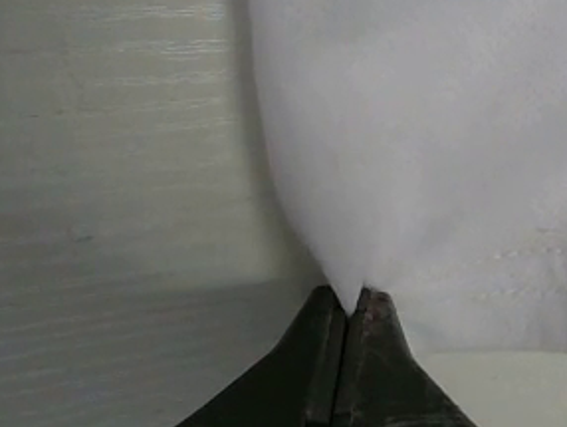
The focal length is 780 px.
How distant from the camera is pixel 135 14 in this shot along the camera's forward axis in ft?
0.38

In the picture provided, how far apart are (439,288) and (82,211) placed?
0.236 feet

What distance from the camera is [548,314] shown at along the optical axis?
16.7 cm

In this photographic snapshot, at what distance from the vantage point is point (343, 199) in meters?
0.14

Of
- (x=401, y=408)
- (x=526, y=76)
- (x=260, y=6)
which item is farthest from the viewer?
(x=526, y=76)

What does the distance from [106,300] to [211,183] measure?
1.05 inches

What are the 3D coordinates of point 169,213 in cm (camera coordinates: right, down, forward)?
(-1.8, 0.0, 13.2)

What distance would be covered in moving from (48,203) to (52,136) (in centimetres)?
1.1

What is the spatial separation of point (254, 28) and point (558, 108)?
0.207 feet

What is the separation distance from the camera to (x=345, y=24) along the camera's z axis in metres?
0.13

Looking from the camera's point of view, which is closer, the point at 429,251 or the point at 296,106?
the point at 296,106

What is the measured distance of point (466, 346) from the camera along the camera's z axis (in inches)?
6.56

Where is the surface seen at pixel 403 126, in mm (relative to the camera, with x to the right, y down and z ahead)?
(22, -15, 137)

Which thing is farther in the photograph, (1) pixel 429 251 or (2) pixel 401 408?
(1) pixel 429 251

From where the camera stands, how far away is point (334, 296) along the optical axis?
137mm

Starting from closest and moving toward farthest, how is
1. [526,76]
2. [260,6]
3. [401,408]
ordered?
[401,408], [260,6], [526,76]

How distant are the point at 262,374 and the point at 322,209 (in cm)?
4.5

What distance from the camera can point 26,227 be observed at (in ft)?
0.41

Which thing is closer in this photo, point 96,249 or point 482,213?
point 96,249

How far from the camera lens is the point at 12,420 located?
140 millimetres

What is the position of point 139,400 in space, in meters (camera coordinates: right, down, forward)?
(-0.026, 0.034, 0.146)

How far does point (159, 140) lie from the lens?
12.5 cm
